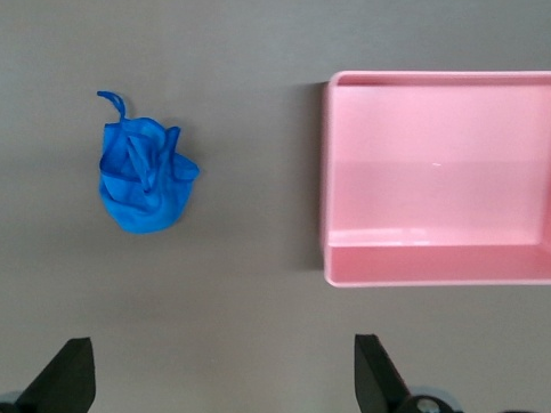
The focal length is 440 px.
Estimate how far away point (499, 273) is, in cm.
52.6
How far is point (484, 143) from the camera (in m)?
0.561
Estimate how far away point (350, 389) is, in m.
0.647
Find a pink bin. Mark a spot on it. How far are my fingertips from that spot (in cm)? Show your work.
Where the fingertips would meet: at (224, 343), depth ≈ 16.4 cm
Pink bin: at (464, 178), depth ≈ 57.2 cm
Ahead = object depth - fingertip depth = 57.2 - 16.4 = 40.8 cm
Right of the fingertips ≈ 28.5 cm
Down from the fingertips ≈ -6.6 cm
Total distance = √(ahead² + right² + down²) = √(40.8² + 28.5² + (-6.6)²) = 50.2 cm
